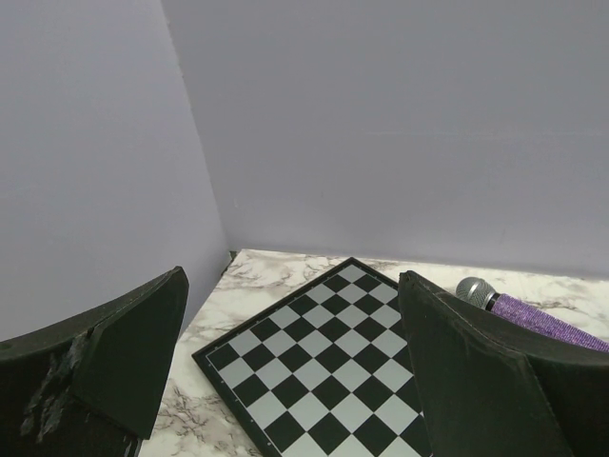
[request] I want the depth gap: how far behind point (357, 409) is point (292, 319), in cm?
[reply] 13.3 centimetres
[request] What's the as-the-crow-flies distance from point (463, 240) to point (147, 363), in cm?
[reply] 61.1 centimetres
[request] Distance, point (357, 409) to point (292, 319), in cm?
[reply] 17.2 centimetres
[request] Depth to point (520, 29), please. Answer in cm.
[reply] 45.5 centimetres
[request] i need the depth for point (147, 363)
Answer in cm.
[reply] 11.4 centimetres
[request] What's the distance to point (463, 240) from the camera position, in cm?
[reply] 63.5 centimetres
